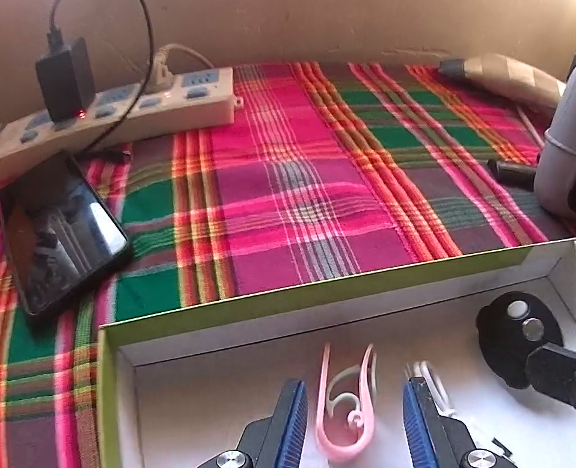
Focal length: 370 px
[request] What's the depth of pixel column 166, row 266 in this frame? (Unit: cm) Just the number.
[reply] 19.3
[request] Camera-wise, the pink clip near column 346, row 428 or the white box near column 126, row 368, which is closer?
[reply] pink clip
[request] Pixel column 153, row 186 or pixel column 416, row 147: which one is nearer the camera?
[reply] pixel column 153, row 186
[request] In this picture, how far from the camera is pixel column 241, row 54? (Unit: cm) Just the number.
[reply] 41.5
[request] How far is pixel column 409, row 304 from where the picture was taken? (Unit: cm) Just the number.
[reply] 16.5
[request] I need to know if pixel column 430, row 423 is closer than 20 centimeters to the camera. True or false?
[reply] true
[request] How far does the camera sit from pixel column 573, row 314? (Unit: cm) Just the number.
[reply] 16.3
